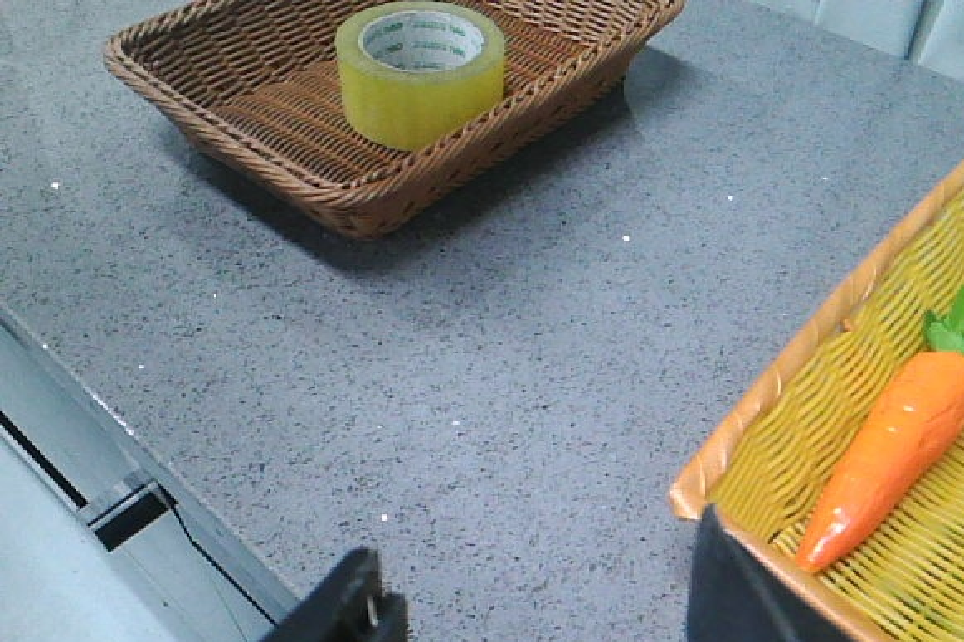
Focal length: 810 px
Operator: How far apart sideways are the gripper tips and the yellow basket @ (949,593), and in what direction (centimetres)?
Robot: Right: 17.6 centimetres
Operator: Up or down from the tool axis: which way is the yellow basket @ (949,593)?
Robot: Down
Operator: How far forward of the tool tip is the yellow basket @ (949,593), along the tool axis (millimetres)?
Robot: Around 201 millimetres
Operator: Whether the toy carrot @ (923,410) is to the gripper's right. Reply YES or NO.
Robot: YES
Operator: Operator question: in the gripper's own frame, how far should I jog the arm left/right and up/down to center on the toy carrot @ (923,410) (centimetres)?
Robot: Right: 17.5 centimetres and down: 7.3 centimetres
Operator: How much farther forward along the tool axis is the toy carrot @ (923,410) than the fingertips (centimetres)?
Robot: Around 24.8 centimetres
